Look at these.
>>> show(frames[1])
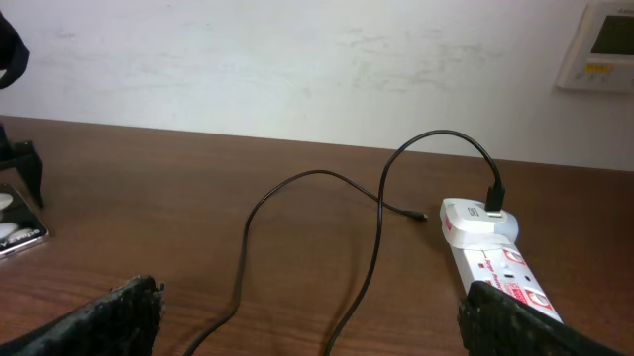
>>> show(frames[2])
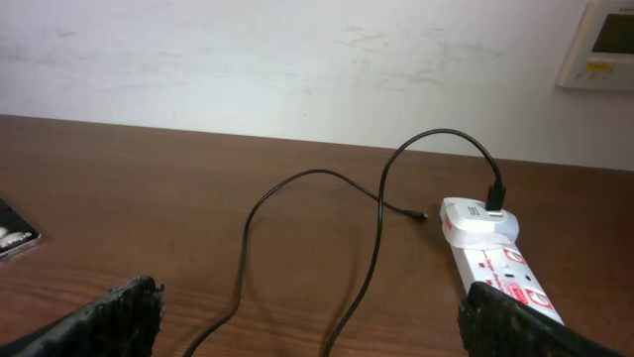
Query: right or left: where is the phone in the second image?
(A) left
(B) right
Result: (A)
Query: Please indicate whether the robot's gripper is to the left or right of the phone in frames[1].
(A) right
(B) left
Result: (A)
